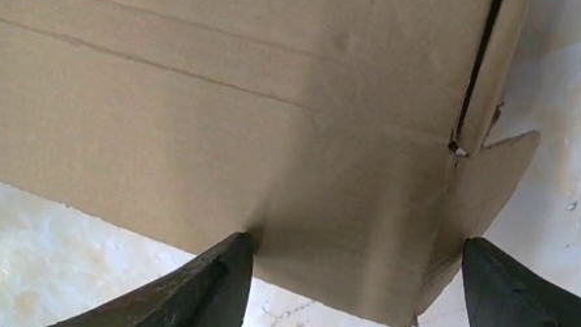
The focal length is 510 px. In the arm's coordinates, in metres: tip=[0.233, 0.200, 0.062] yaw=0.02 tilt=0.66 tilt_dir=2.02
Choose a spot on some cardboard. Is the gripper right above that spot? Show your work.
Cardboard: pixel (198, 54)
Spot straight below the gripper: (352, 252)
Offset right in the image ~ -0.038 m
Offset up in the image ~ 0.055 m
Image right, in the arm's axes = (cos(yaw), sin(yaw)) = (cos(0.02), sin(0.02)) = (1.000, 0.020)
Image up, in the arm's axes = (-sin(yaw), cos(yaw)) = (-0.020, 1.000)
Move = offset right * image right + offset up * image up = -0.038 * (1.000, 0.020) + 0.055 * (-0.020, 1.000) = (-0.039, 0.054) m
Target = tip + move = (0.233, 0.200) + (-0.039, 0.054) = (0.194, 0.254) m
Length of the move = sqrt((-0.039)**2 + 0.054**2) = 0.067 m
Lined up (within 0.02 m)? 0.067 >= 0.02, so no
